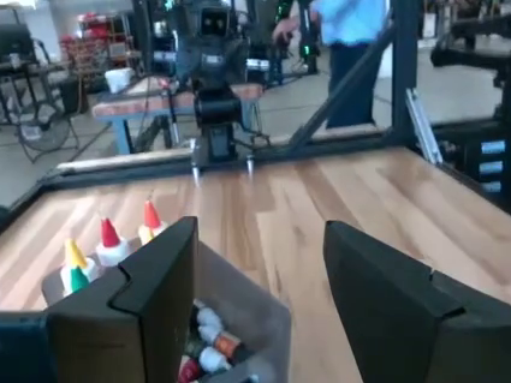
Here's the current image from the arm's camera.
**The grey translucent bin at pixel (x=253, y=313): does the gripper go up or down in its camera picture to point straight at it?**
down

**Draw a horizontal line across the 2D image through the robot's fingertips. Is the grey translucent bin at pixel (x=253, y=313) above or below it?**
below

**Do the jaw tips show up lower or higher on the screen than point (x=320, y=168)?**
lower

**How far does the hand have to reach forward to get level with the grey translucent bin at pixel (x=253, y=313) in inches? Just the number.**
5.9

